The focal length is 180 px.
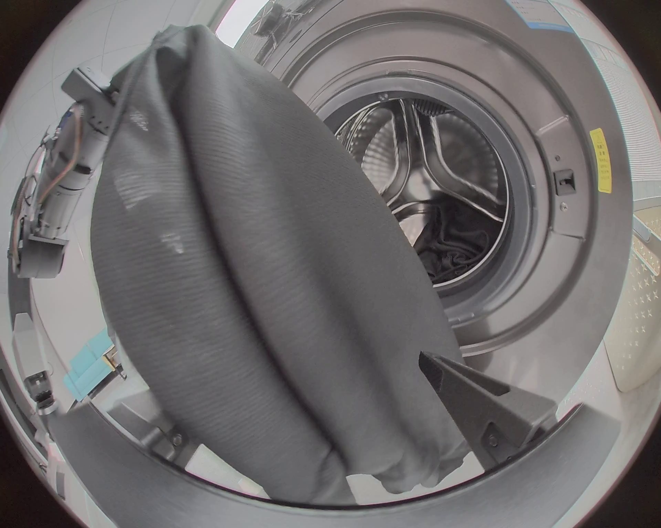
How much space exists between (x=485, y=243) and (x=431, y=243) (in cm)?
9.9

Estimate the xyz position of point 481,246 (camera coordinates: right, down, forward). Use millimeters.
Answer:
(229, -26, 223)

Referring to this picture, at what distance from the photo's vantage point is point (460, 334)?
0.21 metres

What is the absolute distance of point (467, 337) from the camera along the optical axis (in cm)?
20.6

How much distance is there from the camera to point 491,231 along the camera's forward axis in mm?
205

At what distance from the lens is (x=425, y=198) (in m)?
0.40

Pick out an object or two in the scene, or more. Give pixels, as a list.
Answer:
- cloth (261, 275)

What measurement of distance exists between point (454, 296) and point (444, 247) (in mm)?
96

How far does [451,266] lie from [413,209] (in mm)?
238

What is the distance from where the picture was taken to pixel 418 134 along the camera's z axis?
333 millimetres

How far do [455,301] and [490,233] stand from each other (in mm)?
117

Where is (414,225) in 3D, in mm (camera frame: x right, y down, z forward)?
(232, -107, 466)

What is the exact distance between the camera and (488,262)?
0.19 metres

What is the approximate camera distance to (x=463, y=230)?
25.1cm

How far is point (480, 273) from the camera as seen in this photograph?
7.86 inches
